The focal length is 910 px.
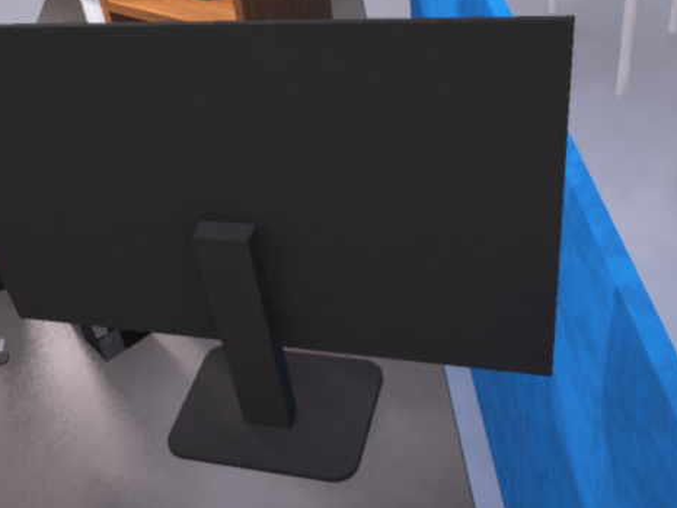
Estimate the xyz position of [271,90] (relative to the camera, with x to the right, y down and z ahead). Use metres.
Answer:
(-0.054, -0.131, 0.738)

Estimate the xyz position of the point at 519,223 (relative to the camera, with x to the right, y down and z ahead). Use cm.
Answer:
(14.8, -2.5, 76.8)

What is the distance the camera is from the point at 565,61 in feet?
2.179

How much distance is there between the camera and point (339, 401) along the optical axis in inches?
40.08

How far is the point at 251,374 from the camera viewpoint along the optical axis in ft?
3.109

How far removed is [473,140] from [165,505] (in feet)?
1.666

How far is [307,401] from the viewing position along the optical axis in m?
1.023

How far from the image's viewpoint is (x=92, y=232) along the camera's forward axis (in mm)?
901

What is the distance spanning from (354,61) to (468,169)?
0.418ft

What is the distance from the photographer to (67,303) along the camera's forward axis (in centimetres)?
98.8

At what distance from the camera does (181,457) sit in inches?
38.90

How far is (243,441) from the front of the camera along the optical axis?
0.988 metres

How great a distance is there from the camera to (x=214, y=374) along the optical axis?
1.069 meters

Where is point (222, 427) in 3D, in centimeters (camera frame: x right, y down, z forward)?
(-13.0, 19.4, 100.7)

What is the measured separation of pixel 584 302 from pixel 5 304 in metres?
0.773

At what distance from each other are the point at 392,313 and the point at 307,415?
0.654 ft

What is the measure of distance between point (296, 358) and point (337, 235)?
29.1 centimetres

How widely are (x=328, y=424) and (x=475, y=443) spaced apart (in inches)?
33.35
